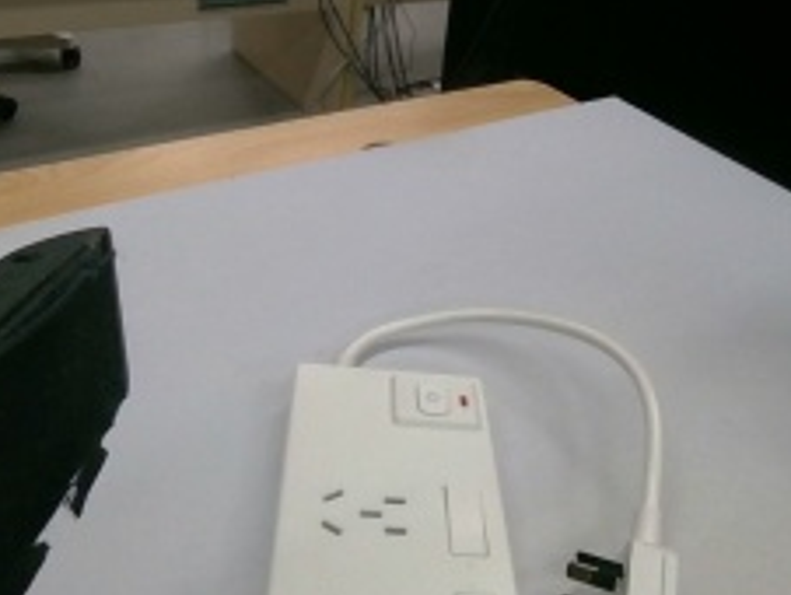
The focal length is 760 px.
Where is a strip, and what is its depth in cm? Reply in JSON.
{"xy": [393, 509], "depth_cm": 28.1}
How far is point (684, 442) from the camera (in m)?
0.361
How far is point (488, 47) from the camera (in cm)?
154.9
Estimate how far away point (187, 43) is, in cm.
217.0
